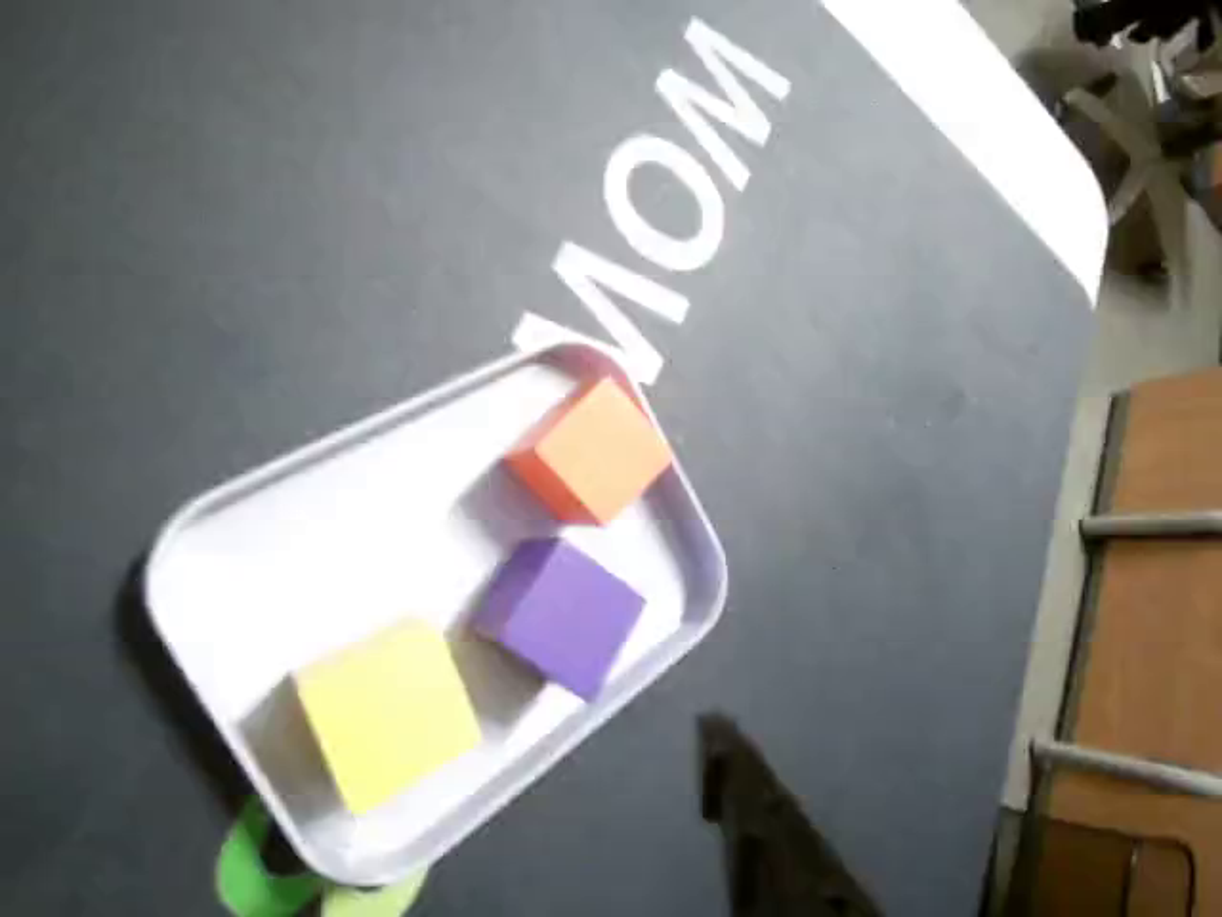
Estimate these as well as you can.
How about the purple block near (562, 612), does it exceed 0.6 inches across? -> Yes
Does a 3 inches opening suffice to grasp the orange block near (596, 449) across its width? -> Yes
